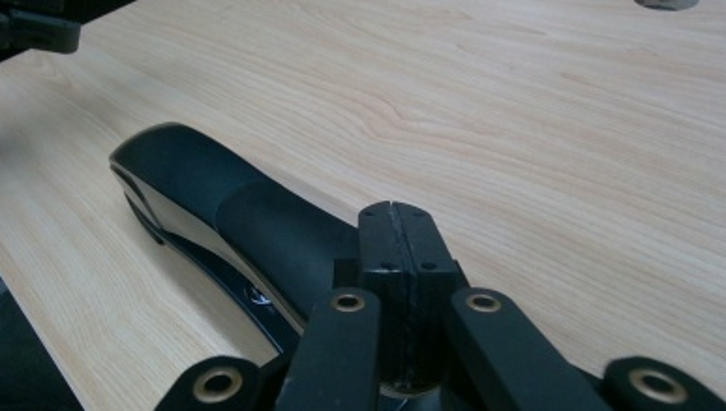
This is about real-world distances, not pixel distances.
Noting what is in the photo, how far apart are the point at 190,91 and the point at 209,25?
0.133 m

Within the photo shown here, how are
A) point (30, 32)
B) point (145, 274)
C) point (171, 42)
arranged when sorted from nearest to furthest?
point (145, 274) < point (30, 32) < point (171, 42)

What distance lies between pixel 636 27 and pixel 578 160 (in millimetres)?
182

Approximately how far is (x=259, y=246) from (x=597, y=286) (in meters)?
0.158

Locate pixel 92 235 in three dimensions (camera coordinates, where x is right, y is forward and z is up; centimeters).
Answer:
(-17.3, 25.6, -1.9)

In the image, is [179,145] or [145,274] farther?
[145,274]

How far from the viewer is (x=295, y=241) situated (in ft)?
0.514

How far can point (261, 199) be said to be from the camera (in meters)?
0.175

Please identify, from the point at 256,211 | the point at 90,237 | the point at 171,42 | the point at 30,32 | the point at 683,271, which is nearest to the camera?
the point at 256,211

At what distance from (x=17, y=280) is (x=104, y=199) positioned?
6.9 centimetres

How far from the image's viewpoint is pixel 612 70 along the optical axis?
12.10 inches

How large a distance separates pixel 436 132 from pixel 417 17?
17.7 cm

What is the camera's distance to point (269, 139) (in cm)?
30.1

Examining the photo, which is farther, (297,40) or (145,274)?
(297,40)

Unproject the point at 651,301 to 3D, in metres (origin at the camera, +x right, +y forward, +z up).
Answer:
(0.132, 0.187, -0.044)

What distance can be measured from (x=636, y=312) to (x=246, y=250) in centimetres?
17.4

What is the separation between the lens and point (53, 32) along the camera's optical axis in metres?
0.285

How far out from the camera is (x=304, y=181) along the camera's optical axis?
267 mm

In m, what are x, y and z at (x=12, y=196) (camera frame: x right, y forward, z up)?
(-0.258, 0.293, 0.007)

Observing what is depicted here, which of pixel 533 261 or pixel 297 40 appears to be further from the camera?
pixel 297 40

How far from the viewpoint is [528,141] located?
10.48 inches

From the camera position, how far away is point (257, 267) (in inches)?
6.25

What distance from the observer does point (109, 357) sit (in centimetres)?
19.9
